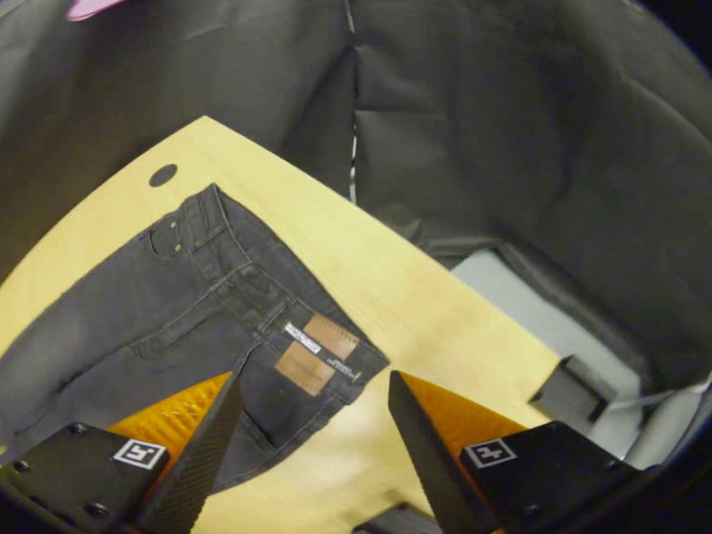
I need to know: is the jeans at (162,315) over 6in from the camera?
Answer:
yes
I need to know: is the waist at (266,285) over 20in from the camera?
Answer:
no
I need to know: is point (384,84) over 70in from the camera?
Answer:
no
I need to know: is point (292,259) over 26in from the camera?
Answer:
no
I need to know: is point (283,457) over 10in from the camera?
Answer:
no
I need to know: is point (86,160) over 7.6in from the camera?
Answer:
yes
